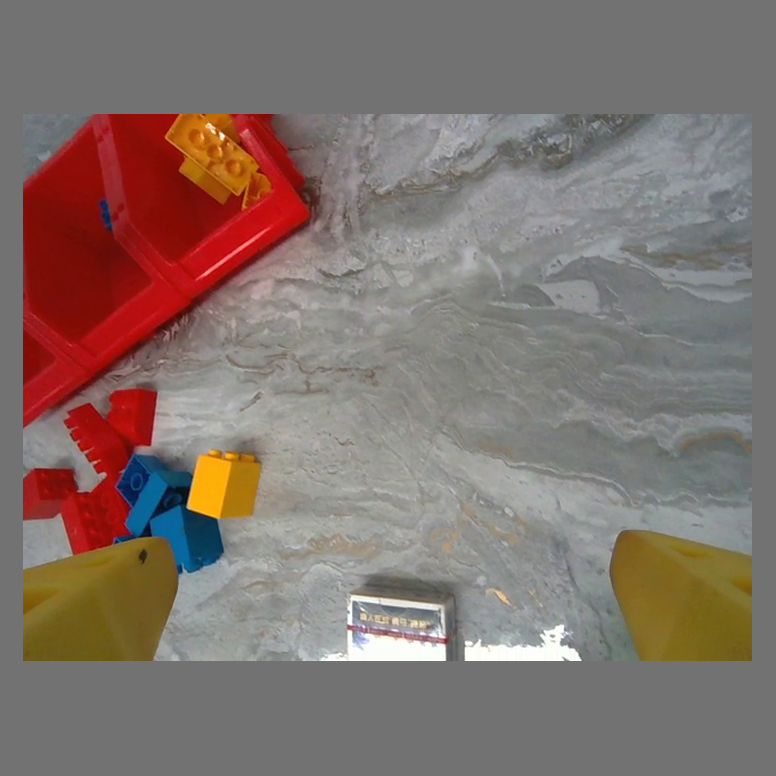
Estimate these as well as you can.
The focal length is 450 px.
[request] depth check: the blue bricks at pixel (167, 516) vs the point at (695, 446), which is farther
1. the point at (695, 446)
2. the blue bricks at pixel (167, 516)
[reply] 2. the blue bricks at pixel (167, 516)
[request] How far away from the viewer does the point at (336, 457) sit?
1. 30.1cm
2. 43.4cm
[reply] 1. 30.1cm
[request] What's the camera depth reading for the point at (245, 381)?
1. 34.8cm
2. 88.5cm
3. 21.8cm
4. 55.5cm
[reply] 1. 34.8cm
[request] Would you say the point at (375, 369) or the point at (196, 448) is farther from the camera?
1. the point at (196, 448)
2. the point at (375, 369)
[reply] 1. the point at (196, 448)
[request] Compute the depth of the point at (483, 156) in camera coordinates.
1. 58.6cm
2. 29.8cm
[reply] 2. 29.8cm
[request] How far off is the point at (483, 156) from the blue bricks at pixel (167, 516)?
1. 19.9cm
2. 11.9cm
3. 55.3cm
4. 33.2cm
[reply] 4. 33.2cm
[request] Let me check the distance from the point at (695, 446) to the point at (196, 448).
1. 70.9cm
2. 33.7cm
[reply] 2. 33.7cm
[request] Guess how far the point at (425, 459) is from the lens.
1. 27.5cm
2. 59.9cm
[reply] 1. 27.5cm
